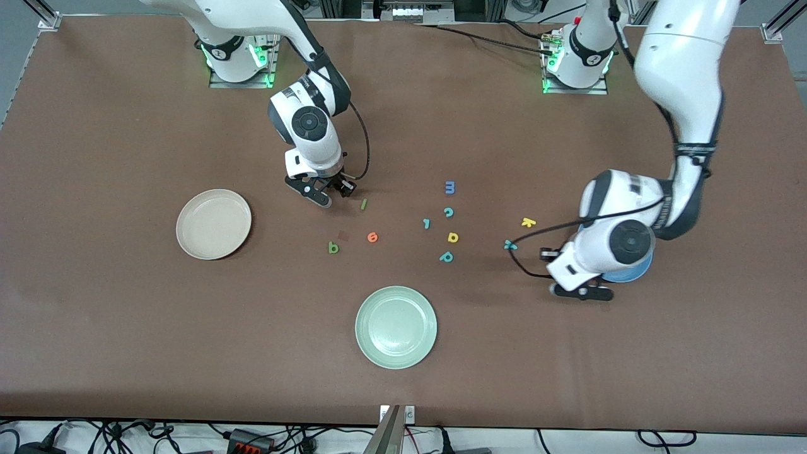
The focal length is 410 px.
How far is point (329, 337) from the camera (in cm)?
102.1
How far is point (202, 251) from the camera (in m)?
1.09
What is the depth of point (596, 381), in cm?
98.6
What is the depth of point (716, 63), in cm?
60.5
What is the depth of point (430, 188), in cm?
115.7
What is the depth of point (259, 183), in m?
1.16
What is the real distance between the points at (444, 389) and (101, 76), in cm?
137.5
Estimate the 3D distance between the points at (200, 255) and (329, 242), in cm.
34.0
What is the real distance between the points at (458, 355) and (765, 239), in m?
0.89
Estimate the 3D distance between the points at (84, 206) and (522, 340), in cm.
123.2
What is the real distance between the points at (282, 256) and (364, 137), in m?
0.42
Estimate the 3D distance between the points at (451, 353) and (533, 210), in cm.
44.5
